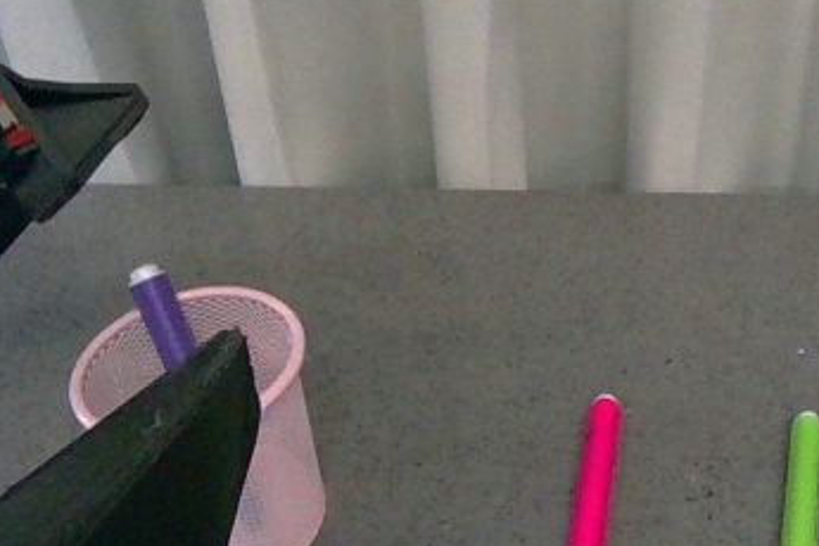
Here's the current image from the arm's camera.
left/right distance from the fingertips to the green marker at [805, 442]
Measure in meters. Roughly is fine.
Right by 0.11 m.
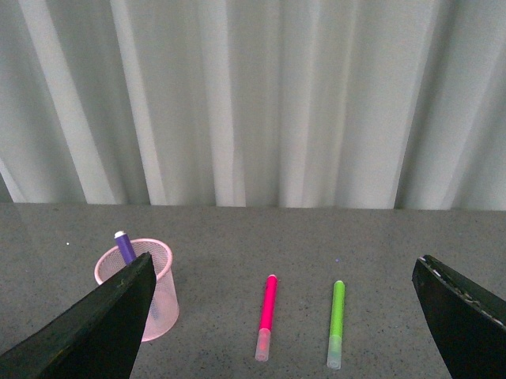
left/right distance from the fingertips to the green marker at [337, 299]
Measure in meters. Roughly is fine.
Right by 0.11 m.
